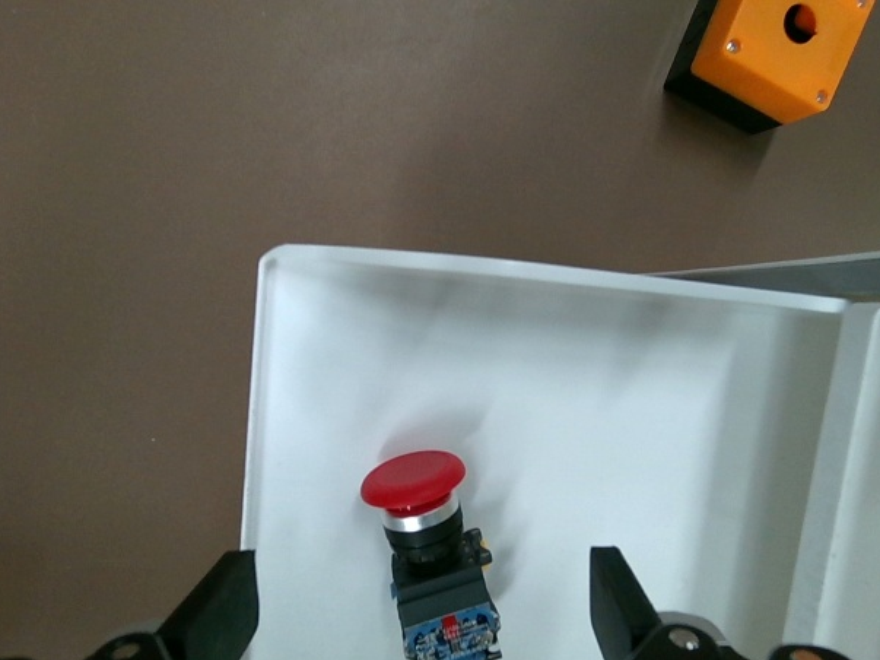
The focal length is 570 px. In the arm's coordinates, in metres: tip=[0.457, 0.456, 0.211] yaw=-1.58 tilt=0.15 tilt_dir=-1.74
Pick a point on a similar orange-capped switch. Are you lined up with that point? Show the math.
Similar orange-capped switch: at (759, 62)
Spot straight below the gripper: (414, 511)
Error right in the image ≈ 0.210 m
Error up in the image ≈ 0.201 m
Image right, in the arm's axes = (cos(yaw), sin(yaw)) = (cos(-1.58), sin(-1.58)) = (-0.009, -1.000)
Image up, in the arm's axes = (-sin(yaw), cos(yaw)) = (1.000, -0.009)
Move = error right · image right + error up · image up = 0.210 · (-0.009, -1.000) + 0.201 · (1.000, -0.009) = (0.199, -0.212) m
Goal = tip + move = (0.457, 0.456) + (0.199, -0.212) = (0.656, 0.244) m
Distance to move = √(0.199² + (-0.212)²) = 0.291 m
Lined up (within 0.02 m)? 0.291 ≥ 0.02, so no
